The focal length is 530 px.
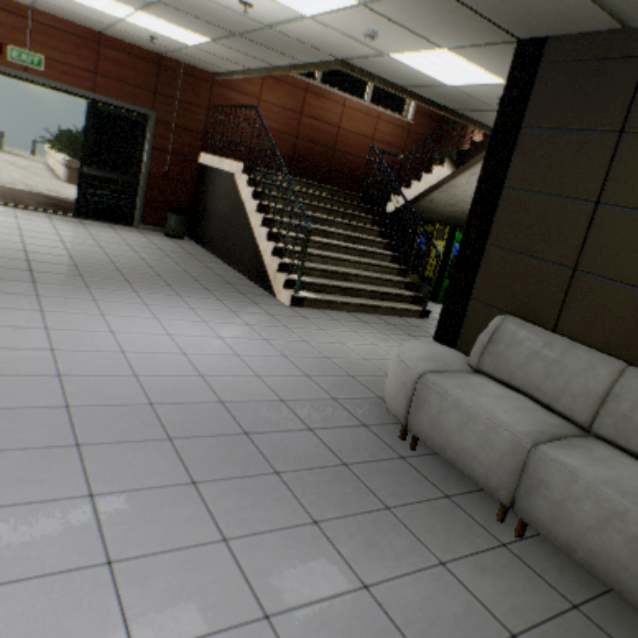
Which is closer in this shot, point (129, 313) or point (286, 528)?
point (286, 528)

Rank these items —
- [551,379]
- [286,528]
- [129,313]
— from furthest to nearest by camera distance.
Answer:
[129,313]
[551,379]
[286,528]

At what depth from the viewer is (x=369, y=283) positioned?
8.84 m

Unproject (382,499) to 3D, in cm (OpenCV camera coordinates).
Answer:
(40, 111, 318)

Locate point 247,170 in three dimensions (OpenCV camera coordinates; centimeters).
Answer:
(-117, -255, 939)

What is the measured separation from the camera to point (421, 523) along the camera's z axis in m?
3.00

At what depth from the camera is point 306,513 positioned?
290 centimetres

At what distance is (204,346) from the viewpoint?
5217 mm

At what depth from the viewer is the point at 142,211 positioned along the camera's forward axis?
1115 centimetres

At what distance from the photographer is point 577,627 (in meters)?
2.38

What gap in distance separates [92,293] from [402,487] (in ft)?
14.0

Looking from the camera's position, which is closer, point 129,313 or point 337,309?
point 129,313

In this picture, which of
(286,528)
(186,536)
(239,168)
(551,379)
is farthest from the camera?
(239,168)

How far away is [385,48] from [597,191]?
10.4 ft

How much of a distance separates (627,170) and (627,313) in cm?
100

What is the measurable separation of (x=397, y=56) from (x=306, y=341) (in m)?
3.35

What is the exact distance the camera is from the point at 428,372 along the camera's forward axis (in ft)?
12.7

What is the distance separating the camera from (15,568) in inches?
87.7

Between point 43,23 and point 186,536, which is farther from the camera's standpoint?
point 43,23

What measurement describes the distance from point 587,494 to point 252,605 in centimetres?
176

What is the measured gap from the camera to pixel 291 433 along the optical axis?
380cm

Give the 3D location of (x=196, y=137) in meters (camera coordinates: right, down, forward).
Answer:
(-2.39, -3.65, 11.18)

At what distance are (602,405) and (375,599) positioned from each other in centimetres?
193
